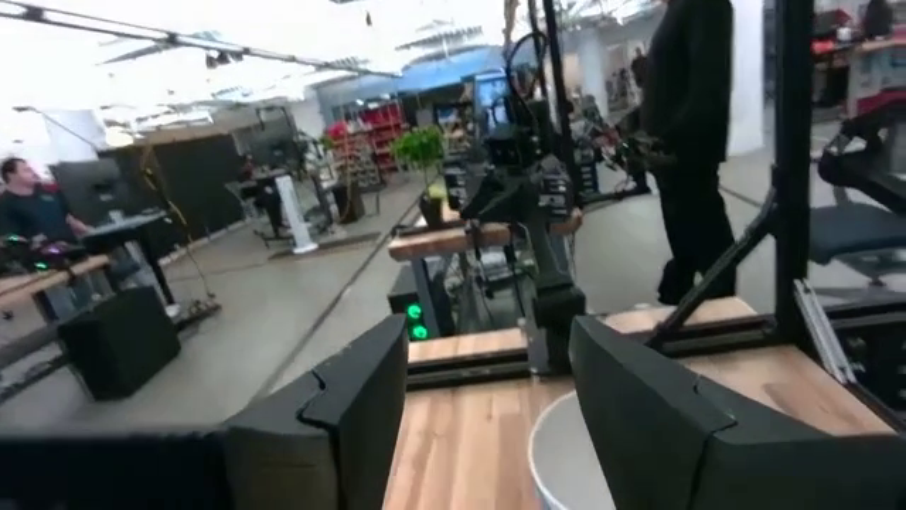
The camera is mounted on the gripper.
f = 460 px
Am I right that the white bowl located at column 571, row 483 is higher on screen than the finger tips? no
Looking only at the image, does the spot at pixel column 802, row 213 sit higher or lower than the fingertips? higher
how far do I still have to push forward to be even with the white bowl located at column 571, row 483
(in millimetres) 221 millimetres
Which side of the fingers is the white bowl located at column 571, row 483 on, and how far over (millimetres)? 93 millimetres to the right
